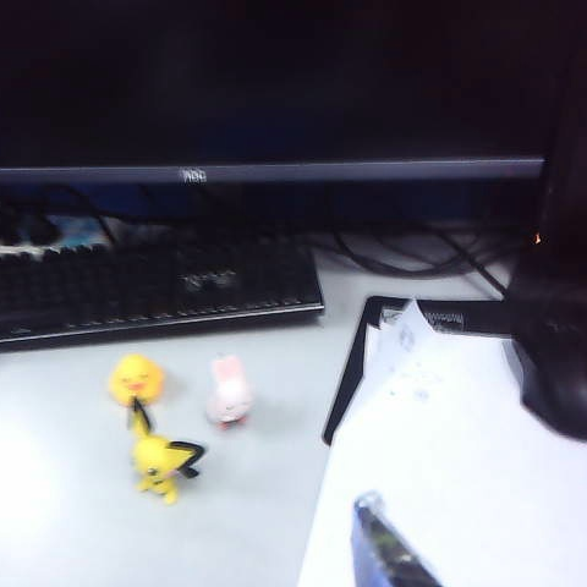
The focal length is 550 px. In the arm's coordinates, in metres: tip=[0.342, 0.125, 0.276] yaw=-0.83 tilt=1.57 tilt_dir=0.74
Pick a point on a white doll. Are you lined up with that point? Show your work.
White doll: at (230, 391)
Going straight down, the gripper lands: below the image
Gap right in the image ≈ -0.007 m
Gap up in the image ≈ 0.242 m
Image right, in the arm's axes = (cos(yaw), sin(yaw)) = (cos(-0.83), sin(-0.83)) = (0.675, -0.738)
Image up, in the arm's axes = (-sin(yaw), cos(yaw)) = (0.738, 0.675)
Move = gap right * image right + gap up * image up = -0.007 * (0.675, -0.738) + 0.242 * (0.738, 0.675) = (0.174, 0.169) m
Target = tip + move = (0.342, 0.125) + (0.174, 0.169) = (0.516, 0.294) m
Length of the move = sqrt(0.174^2 + 0.169^2) = 0.243 m
Lined up (within 0.02 m)? 0.243 >= 0.02, so no
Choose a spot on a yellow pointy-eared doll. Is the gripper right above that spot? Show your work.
Yellow pointy-eared doll: at (157, 461)
Going straight down, the gripper lands: below the image
Gap right in the image ≈ -0.057 m
Gap up in the image ≈ 0.192 m
Image right, in the arm's axes = (cos(yaw), sin(yaw)) = (cos(-0.83), sin(-0.83)) = (0.675, -0.738)
Image up, in the arm's axes = (-sin(yaw), cos(yaw)) = (0.738, 0.675)
Move = gap right * image right + gap up * image up = -0.057 * (0.675, -0.738) + 0.192 * (0.738, 0.675) = (0.103, 0.172) m
Target = tip + move = (0.342, 0.125) + (0.103, 0.172) = (0.445, 0.297) m
Length of the move = sqrt(0.103^2 + 0.172^2) = 0.200 m
Lined up (within 0.02 m)? 0.200 >= 0.02, so no
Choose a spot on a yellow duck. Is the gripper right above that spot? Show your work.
Yellow duck: at (136, 378)
Going straight down, the gripper lands: below the image
Gap right in the image ≈ -0.086 m
Gap up in the image ≈ 0.288 m
Image right, in the arm's axes = (cos(yaw), sin(yaw)) = (cos(-0.83), sin(-0.83)) = (0.675, -0.738)
Image up, in the arm's axes = (-sin(yaw), cos(yaw)) = (0.738, 0.675)
Move = gap right * image right + gap up * image up = -0.086 * (0.675, -0.738) + 0.288 * (0.738, 0.675) = (0.154, 0.258) m
Target = tip + move = (0.342, 0.125) + (0.154, 0.258) = (0.496, 0.383) m
Length of the move = sqrt(0.154^2 + 0.258^2) = 0.300 m
Lined up (within 0.02 m)? 0.300 >= 0.02, so no
